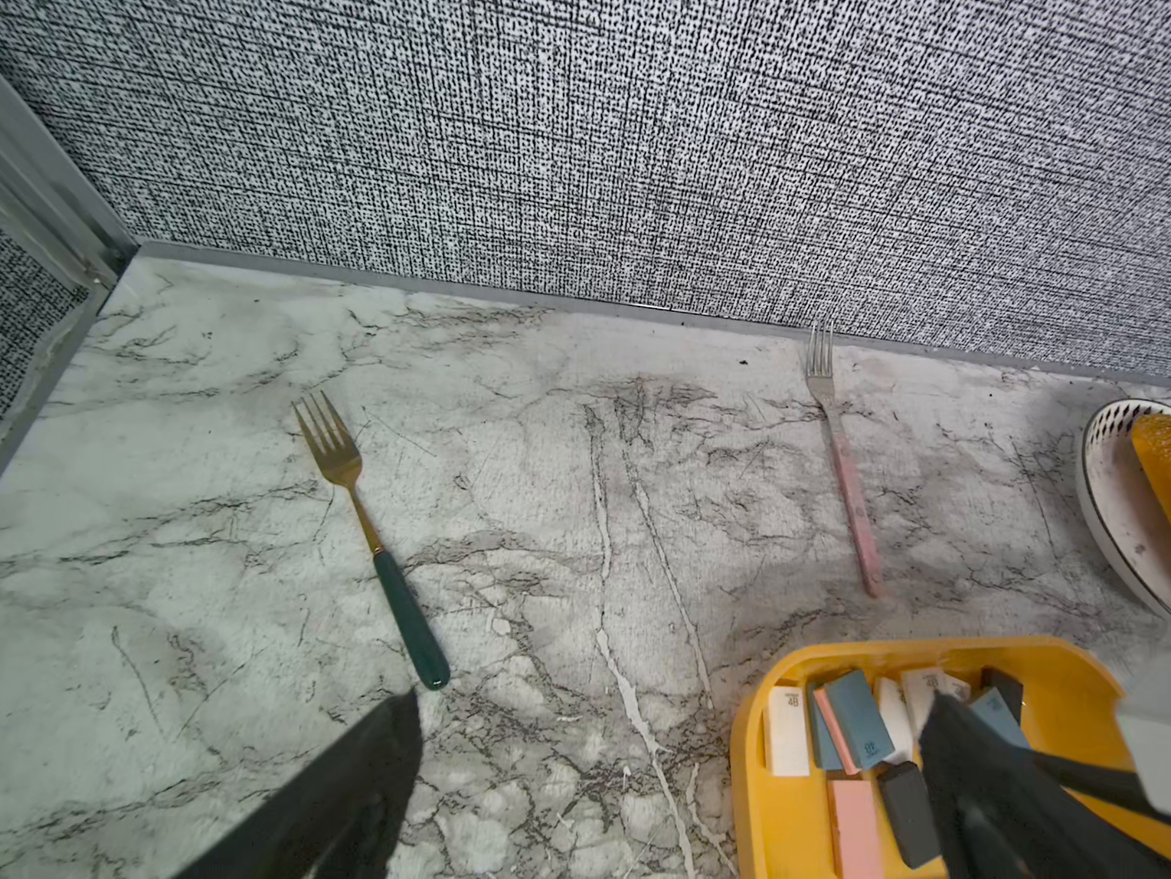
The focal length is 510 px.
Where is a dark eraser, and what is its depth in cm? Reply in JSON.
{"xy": [901, 785], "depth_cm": 8.1}
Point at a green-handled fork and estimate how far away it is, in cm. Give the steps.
Pixel: (334, 449)
Edge pixels: (308, 395), (446, 683)
Apparent size = √((446 - 308)² + (683 - 395)²) = 319 px
Actual size ≈ 20.0 cm
Depth = focal length × actual size / apparent size = 510 × 20.0 / 319 = 32.0 cm
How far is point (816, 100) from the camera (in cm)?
33.2
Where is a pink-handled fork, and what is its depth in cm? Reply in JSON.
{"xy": [819, 347], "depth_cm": 44.9}
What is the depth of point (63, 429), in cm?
30.6
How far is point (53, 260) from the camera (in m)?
0.347
